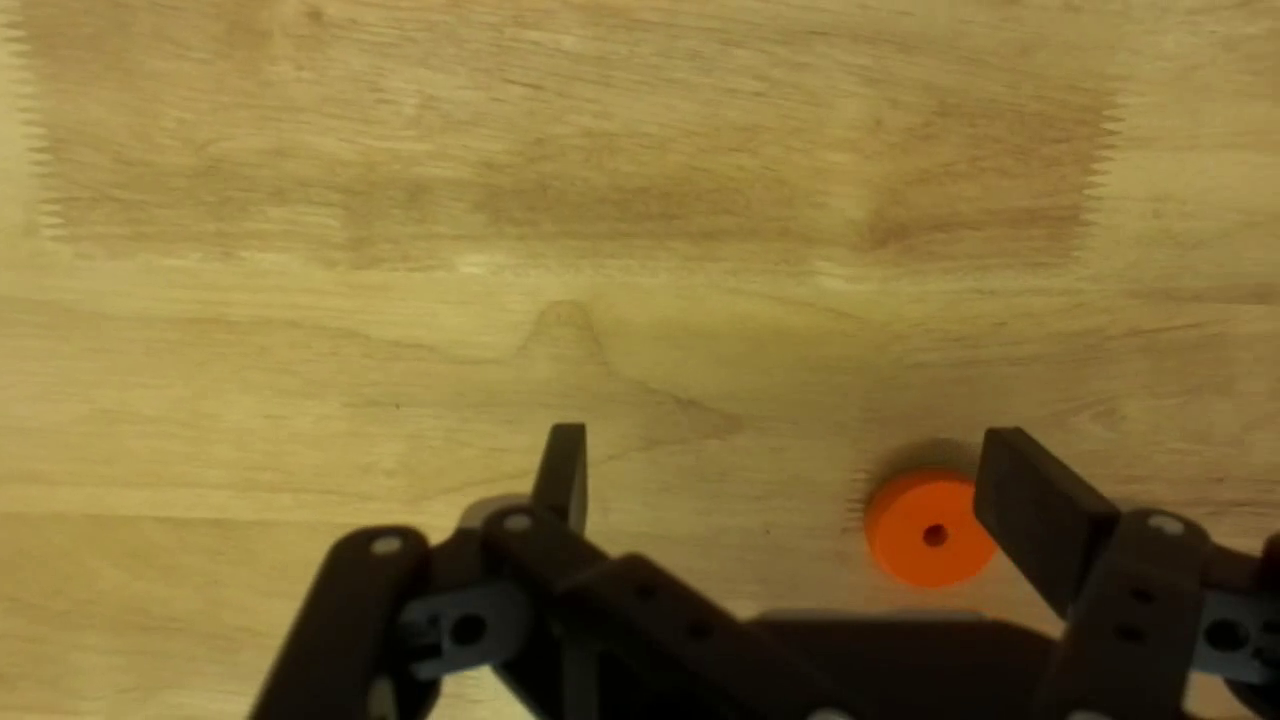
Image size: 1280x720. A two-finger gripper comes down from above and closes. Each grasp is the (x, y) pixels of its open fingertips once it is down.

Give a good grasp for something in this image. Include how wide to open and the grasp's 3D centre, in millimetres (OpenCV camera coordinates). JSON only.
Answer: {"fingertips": [[839, 570], [1002, 476]], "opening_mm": 54, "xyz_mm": [81, 47, 216]}

